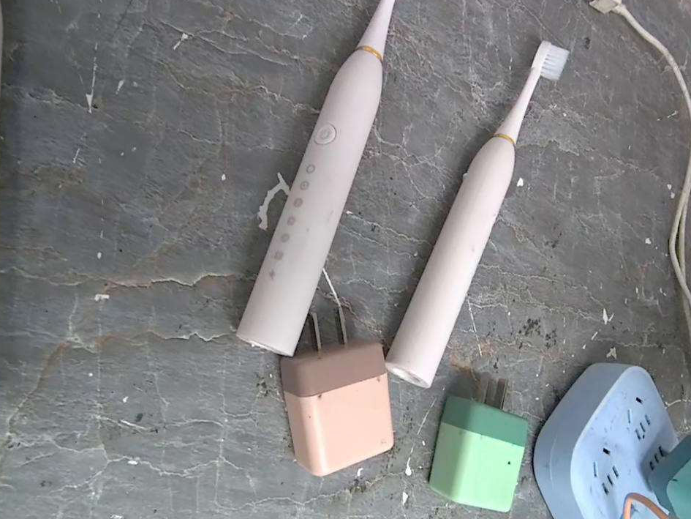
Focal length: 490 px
the pink adapter at (338,408) depth value (cm) = 19.7
the spot at pixel (110,79) range from camera (cm) = 19.9
the spot at pixel (330,76) distance to camera (cm) = 24.4
distance the pink adapter at (338,408) to the spot at pixel (330,76) (cm) = 14.6
depth to the spot at pixel (77,118) (cm) = 19.2
